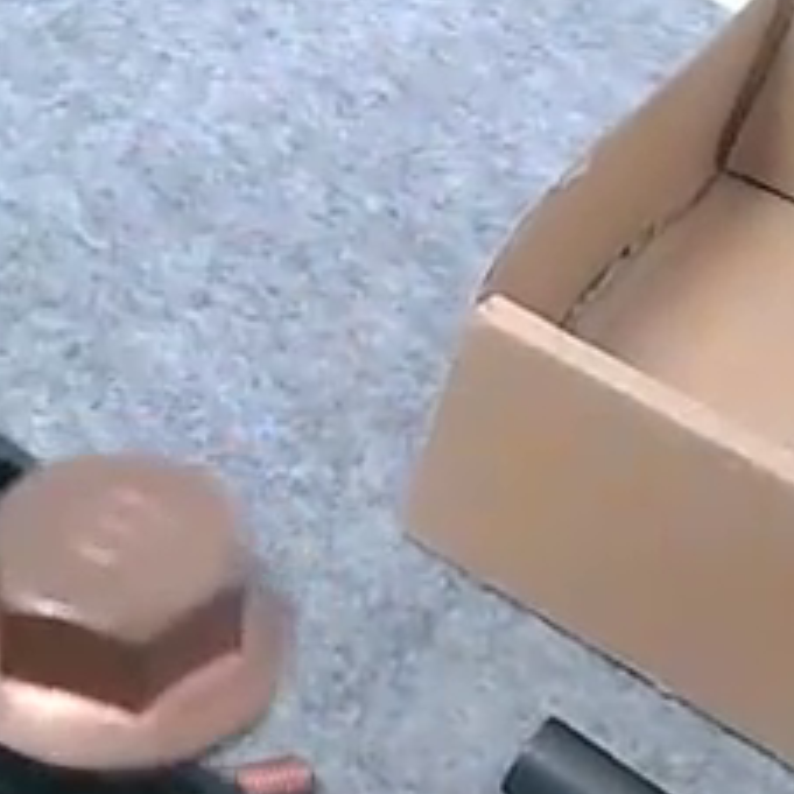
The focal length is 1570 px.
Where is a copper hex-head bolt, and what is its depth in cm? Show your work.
Location: (113, 627)
Edges: (110, 456), (110, 771)
Span in the image = 771 - 456 = 315 px
Actual span ≈ 1.8 cm
Distance from the camera = focal length × actual span / span in the image = 1570 × 1.8 / 315 = 9.0 cm
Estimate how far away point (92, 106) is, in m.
0.431
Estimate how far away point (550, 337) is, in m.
0.294
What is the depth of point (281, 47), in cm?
46.0
